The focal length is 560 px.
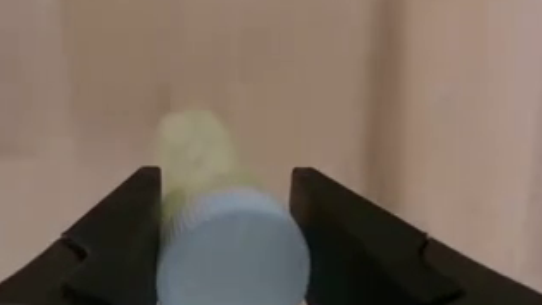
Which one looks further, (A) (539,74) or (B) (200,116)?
(A) (539,74)

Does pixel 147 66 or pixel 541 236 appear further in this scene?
pixel 541 236

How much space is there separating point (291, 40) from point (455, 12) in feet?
0.144

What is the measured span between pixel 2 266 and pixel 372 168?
104 mm

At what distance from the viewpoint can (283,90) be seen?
0.148 metres

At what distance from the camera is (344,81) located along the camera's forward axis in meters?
0.151

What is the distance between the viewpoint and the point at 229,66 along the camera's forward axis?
14.2cm

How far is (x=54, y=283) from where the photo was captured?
0.201 ft

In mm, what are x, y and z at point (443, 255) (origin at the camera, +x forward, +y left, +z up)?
(76, -21, -13)

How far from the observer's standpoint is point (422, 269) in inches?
2.84

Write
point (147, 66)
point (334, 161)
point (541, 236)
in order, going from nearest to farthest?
point (147, 66), point (334, 161), point (541, 236)

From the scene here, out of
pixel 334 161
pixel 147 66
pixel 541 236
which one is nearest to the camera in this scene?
pixel 147 66

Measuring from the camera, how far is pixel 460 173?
16.8 cm

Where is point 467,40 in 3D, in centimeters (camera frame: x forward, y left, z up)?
(15.6, -5.1, 3.0)

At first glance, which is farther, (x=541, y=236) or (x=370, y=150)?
(x=541, y=236)

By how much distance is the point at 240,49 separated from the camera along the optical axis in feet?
0.463

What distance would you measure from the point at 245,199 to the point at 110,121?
0.216 feet

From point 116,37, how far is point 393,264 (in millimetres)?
90

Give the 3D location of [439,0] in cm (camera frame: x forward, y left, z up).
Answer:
(15.0, -4.3, 4.0)

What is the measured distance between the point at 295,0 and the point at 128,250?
8.9 cm

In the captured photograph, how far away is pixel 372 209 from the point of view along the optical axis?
0.296ft

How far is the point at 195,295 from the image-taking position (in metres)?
0.086

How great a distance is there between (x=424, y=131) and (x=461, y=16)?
0.105 ft
